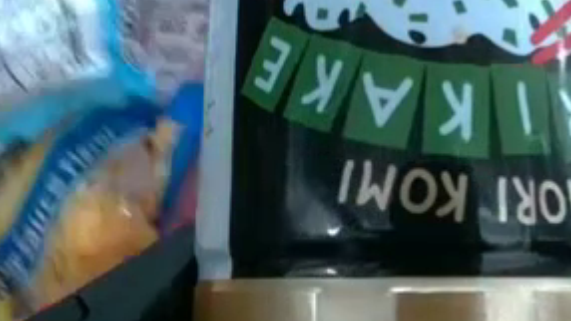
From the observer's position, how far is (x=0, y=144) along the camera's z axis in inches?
9.17

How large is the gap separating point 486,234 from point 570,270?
0.010 metres

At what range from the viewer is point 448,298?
0.065 metres

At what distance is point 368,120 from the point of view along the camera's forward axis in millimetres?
72

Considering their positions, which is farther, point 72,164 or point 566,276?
point 72,164

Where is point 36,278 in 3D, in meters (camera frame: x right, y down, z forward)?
(-0.084, 0.040, 0.235)

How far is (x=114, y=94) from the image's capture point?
22.4 centimetres

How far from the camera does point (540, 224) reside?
0.069 m

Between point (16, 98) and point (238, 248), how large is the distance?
0.167 meters

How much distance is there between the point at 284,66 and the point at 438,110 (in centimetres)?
1.9

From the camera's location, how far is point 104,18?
0.707ft

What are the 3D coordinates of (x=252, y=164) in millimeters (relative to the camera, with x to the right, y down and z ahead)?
(-4, 0, 78)

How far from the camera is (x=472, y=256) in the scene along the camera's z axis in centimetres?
6.8

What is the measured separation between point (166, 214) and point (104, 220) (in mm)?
20

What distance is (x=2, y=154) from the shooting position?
23.6cm

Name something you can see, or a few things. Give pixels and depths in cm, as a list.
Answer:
- dark furikake seasoning jar [436, 36]: 7.2 cm

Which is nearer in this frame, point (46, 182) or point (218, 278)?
point (218, 278)
